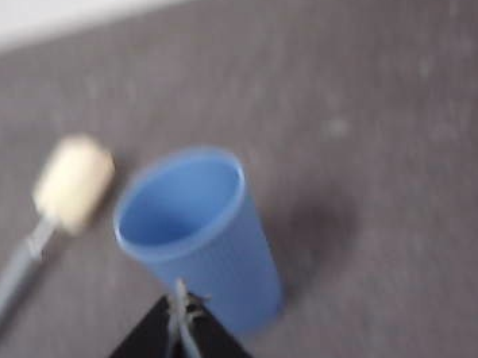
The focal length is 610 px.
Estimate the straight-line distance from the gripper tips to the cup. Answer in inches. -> 11
